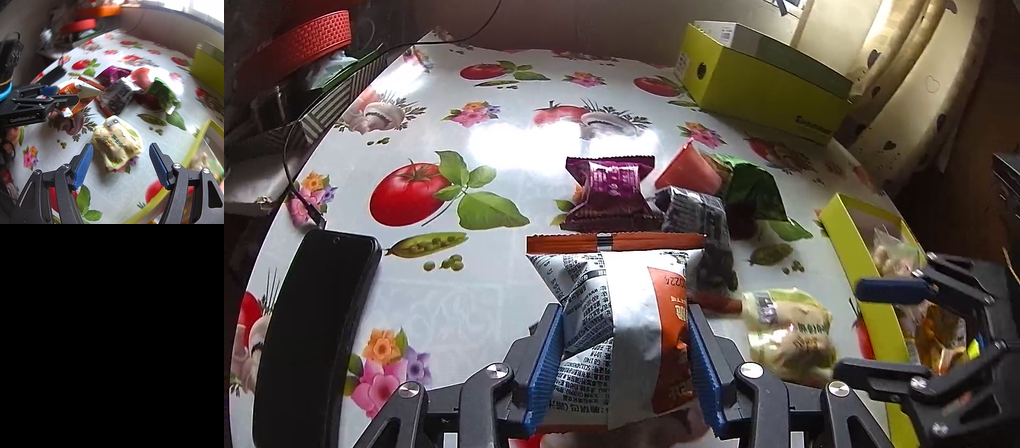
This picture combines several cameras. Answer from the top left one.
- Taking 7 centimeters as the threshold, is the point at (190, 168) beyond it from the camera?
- Yes.
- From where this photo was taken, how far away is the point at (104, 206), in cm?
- 10.6 centimeters.
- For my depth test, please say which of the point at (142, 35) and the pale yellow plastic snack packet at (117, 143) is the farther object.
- The point at (142, 35).
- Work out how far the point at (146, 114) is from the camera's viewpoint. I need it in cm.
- 18.7 centimeters.
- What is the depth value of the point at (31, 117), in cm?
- 9.7 centimeters.
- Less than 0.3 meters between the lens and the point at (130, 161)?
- Yes.
